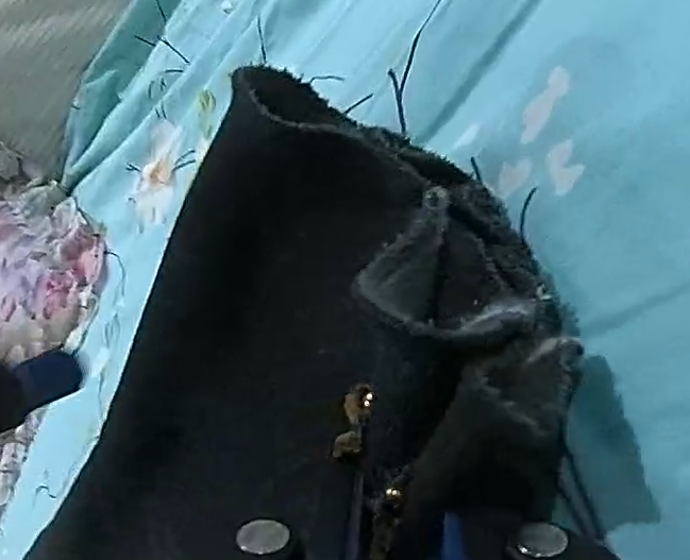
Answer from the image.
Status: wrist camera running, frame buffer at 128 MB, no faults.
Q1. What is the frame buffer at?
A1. The frame buffer is at 128 MB.

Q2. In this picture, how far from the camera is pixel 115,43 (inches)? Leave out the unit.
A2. 24.4

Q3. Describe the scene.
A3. A dark garment with fuzzy edges lies on a turquoise sheet printed with pale flowers and thin dark stems. Pink and white floral fabric is at the left, and parts of a gripper show along the bottom edge.

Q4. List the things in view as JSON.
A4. ["dark cloth garment", "turquoise floral sheet", "pink and white floral fabric", "grey-beige fabric", "gripper parts with round silver ends"]

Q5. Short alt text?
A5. Dark garment on a turquoise floral sheet

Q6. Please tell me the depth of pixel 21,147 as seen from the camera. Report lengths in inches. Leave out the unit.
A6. 26.1

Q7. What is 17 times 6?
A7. 17 times 6 is 102.

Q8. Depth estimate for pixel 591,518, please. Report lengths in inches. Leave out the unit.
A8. 3.7

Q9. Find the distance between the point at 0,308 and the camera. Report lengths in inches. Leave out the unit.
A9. 24.3

